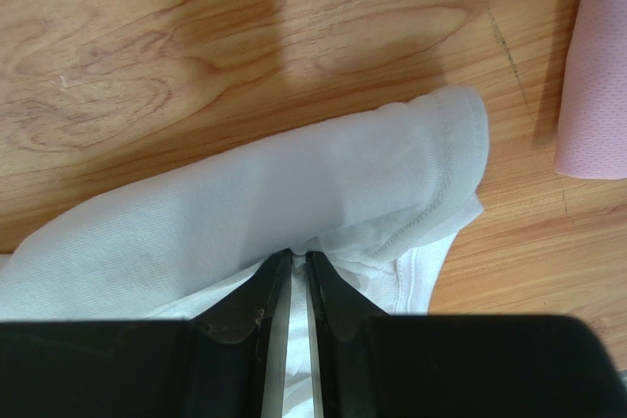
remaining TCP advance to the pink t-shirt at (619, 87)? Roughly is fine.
1 cm
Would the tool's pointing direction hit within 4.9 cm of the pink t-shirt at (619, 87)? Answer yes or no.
No
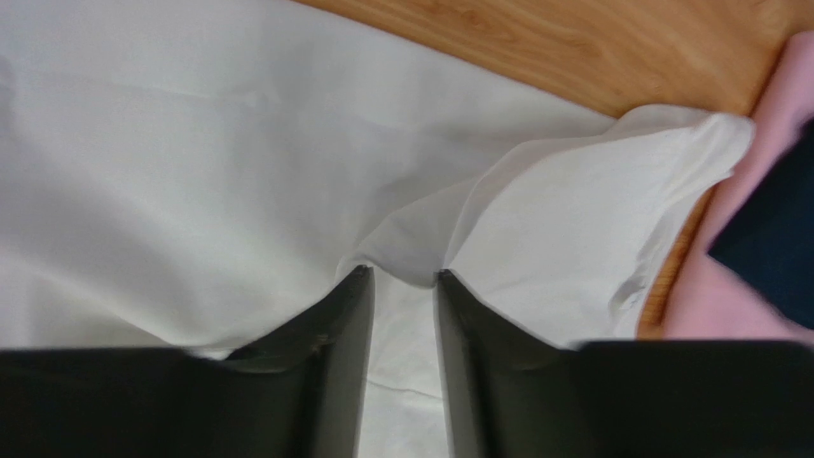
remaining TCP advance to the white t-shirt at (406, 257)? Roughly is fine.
2 cm
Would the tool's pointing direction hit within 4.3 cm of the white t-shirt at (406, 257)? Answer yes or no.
Yes
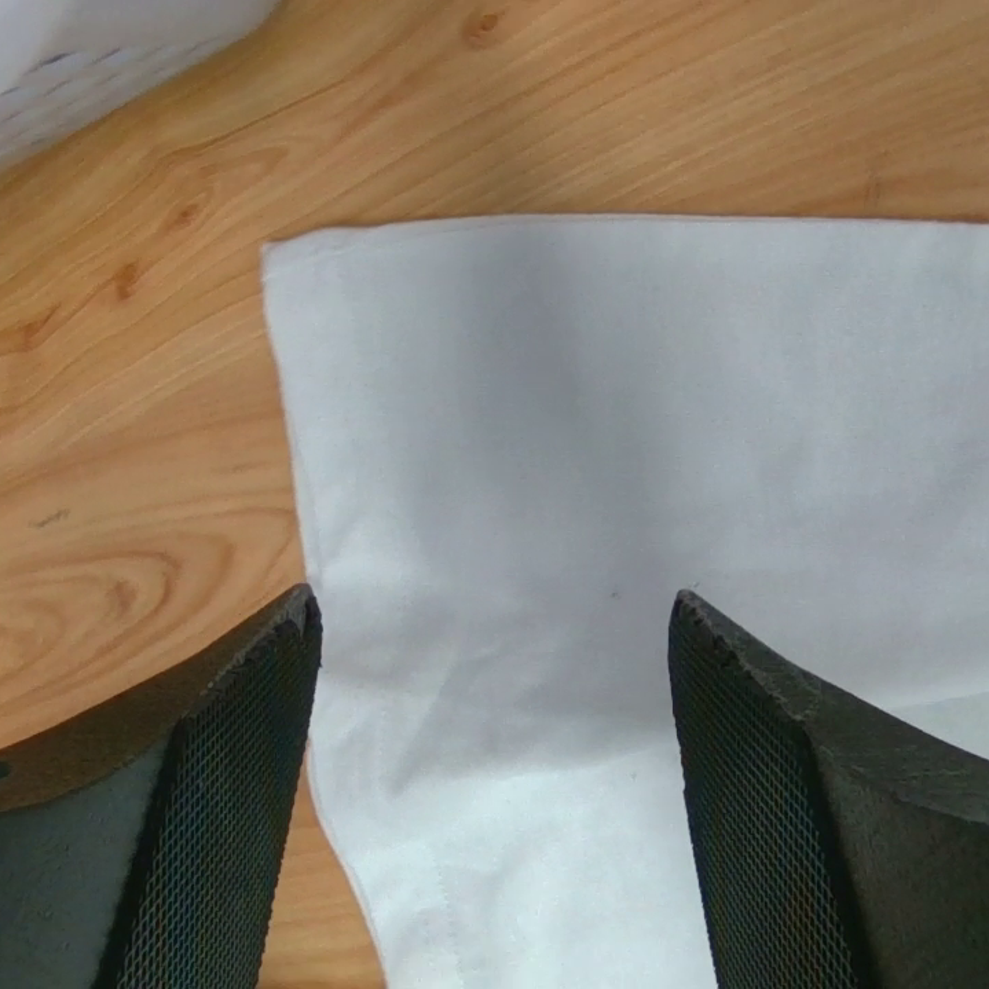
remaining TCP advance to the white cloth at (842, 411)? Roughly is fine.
4 cm
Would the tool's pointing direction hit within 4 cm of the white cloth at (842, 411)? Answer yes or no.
No
